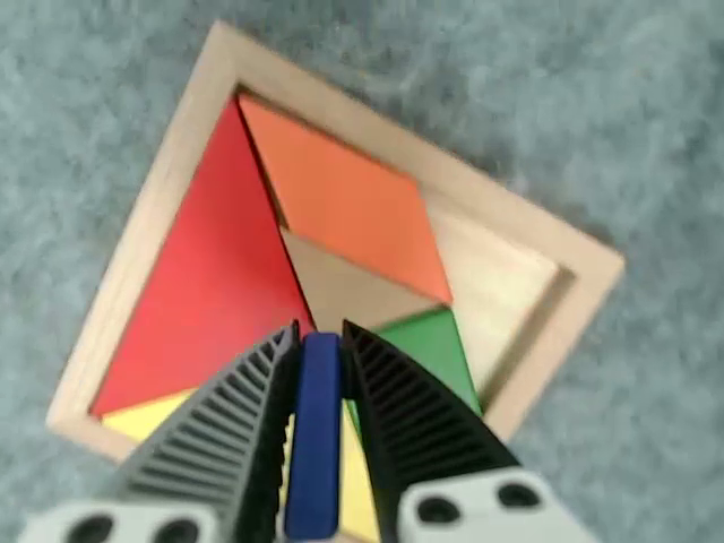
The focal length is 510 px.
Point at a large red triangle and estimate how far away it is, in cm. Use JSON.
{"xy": [216, 283], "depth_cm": 13.0}
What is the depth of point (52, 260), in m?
0.139
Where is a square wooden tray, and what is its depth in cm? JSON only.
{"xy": [147, 215], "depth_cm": 12.5}
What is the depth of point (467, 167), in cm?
12.2
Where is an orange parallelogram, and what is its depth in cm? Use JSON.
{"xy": [352, 204], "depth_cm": 12.4}
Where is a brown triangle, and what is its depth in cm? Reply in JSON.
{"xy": [352, 294], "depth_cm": 13.2}
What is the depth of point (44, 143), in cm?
12.8
